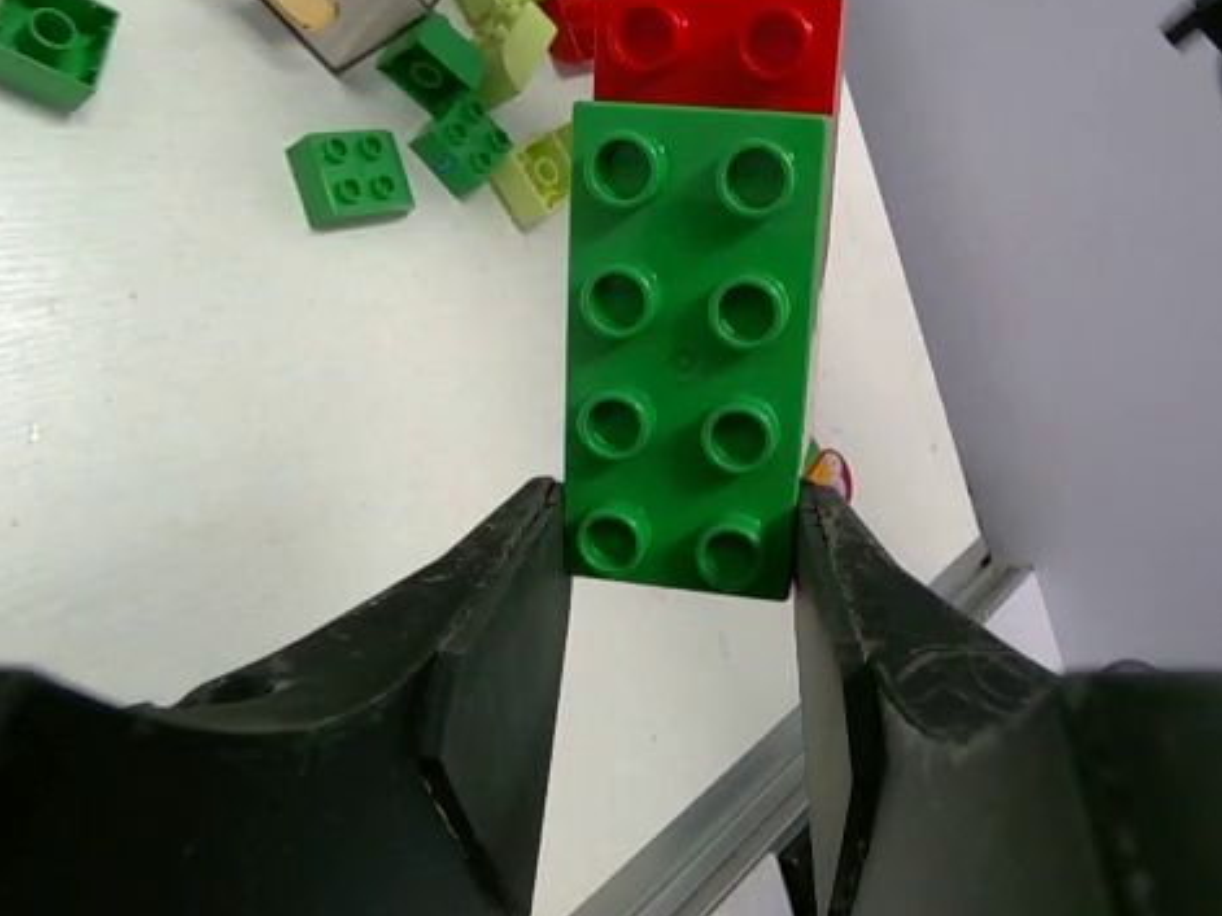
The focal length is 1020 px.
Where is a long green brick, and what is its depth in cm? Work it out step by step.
Location: (696, 201)
Edge pixels: (675, 584), (705, 110)
Apparent size = √((705 - 675)² + (584 - 110)²) = 475 px
Actual size ≈ 6.2 cm
Distance = focal length · actual size / apparent size = 1020 · 6.2 / 475 = 13.3 cm
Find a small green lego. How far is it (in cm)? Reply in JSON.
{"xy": [45, 42], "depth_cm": 31.5}
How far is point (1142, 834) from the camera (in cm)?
3.4
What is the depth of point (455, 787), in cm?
8.2
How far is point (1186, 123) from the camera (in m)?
0.68
